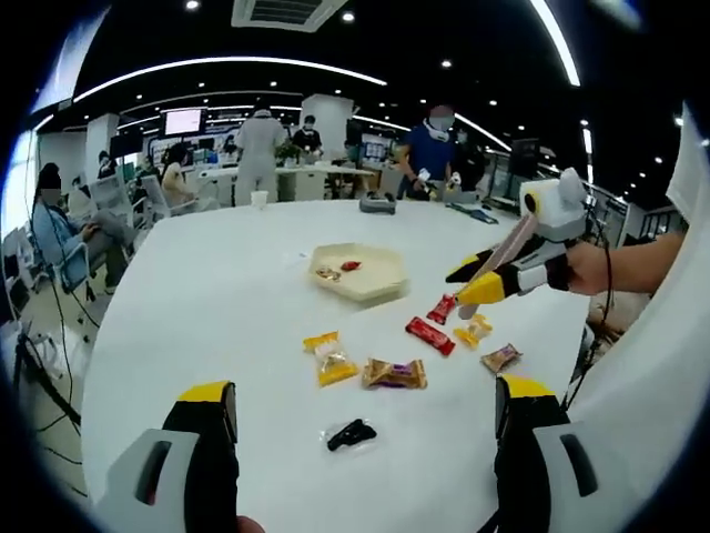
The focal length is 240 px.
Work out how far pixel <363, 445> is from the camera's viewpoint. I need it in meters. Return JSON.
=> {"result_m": 0.20}
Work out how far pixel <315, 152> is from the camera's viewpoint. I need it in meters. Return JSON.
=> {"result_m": 3.56}
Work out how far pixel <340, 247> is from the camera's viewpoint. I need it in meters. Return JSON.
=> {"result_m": 0.56}
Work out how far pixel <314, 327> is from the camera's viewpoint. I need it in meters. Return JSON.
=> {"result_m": 0.35}
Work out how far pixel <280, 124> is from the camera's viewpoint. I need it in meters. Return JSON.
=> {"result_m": 1.91}
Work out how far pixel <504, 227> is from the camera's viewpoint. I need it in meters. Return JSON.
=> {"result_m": 1.29}
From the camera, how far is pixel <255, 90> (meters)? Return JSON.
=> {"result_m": 3.97}
